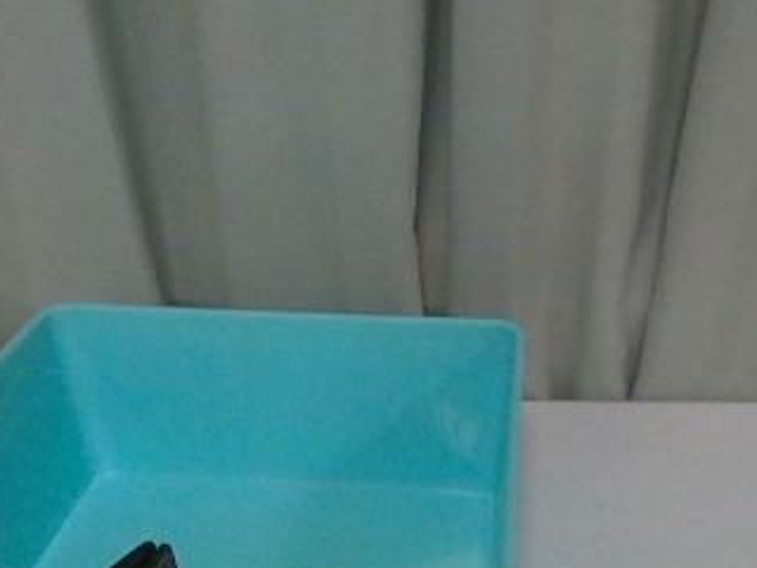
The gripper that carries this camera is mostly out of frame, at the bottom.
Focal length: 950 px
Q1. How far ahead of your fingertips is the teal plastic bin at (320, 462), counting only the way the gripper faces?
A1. 32.6 centimeters

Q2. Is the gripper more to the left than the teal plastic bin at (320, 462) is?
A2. No

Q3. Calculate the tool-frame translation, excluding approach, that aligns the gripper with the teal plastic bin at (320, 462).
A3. Left by 8.1 centimeters, down by 23.1 centimeters

